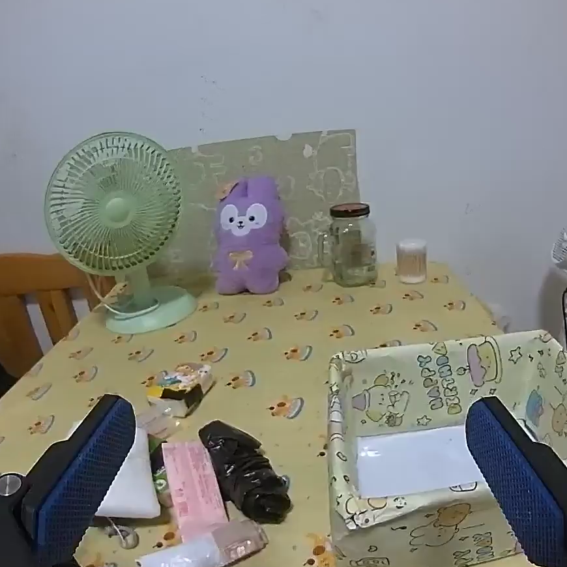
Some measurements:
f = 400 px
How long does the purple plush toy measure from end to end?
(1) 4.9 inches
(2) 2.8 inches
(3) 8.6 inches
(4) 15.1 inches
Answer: (3) 8.6 inches
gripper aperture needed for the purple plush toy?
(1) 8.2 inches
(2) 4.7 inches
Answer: (2) 4.7 inches
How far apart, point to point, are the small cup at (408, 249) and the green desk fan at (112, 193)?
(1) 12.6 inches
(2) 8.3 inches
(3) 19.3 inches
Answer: (3) 19.3 inches
